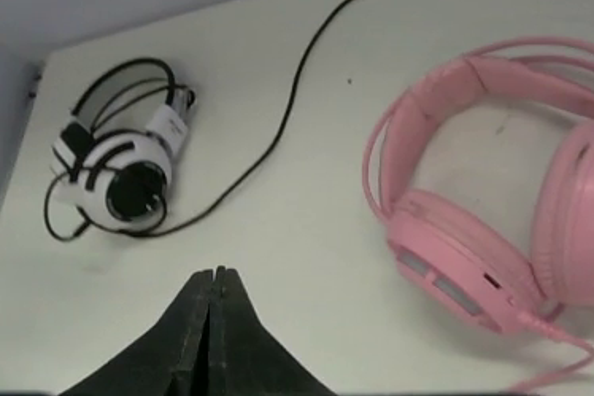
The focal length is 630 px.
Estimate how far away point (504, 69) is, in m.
0.428
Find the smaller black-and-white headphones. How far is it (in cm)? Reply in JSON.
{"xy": [116, 175], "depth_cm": 58.1}
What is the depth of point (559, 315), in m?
0.392
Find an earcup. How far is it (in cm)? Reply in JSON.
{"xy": [448, 250], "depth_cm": 34.7}
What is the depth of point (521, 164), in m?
0.441
